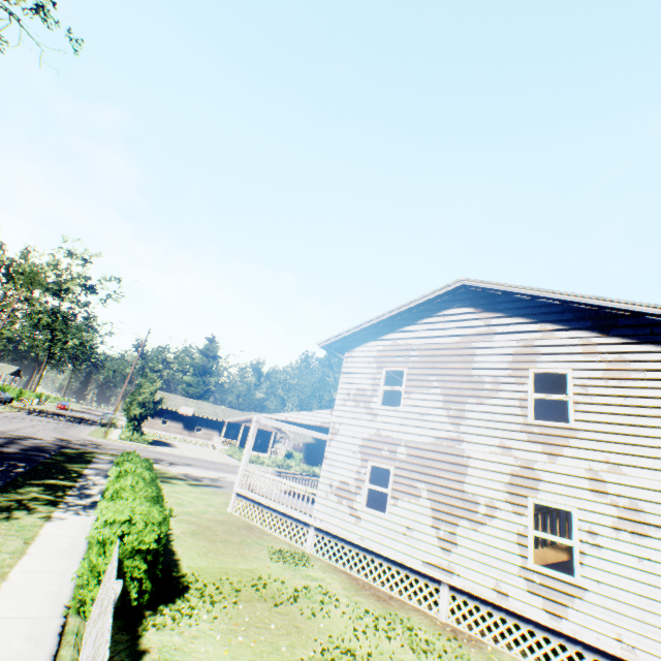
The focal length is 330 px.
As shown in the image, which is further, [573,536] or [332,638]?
[573,536]

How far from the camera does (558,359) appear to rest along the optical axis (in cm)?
947

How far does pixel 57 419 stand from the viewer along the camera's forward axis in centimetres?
4247

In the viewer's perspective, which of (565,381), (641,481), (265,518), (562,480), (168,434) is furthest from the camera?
(168,434)

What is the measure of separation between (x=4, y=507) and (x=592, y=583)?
50.6 ft

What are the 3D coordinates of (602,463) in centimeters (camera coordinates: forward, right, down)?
(804, 662, 323)

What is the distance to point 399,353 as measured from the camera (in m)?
12.9

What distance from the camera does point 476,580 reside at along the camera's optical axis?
8664 mm

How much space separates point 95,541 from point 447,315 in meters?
11.7

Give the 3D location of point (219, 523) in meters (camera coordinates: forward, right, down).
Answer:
(13.12, -4.41, 7.64)

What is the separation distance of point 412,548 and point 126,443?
31973mm

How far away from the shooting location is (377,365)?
13.3 metres

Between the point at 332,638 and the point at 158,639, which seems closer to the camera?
the point at 158,639

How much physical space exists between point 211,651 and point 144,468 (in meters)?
6.62

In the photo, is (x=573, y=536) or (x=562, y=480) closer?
(x=573, y=536)

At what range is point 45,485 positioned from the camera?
12539mm

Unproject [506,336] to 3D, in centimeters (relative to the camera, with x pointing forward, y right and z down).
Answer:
(1062, 566, 18)

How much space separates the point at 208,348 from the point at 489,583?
63.3 m

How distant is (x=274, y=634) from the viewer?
6484mm

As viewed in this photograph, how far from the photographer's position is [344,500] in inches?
468

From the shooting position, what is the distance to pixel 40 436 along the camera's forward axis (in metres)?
25.3

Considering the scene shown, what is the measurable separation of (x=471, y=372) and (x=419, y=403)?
6.67 ft

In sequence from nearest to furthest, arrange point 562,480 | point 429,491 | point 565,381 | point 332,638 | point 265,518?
point 332,638
point 562,480
point 429,491
point 565,381
point 265,518
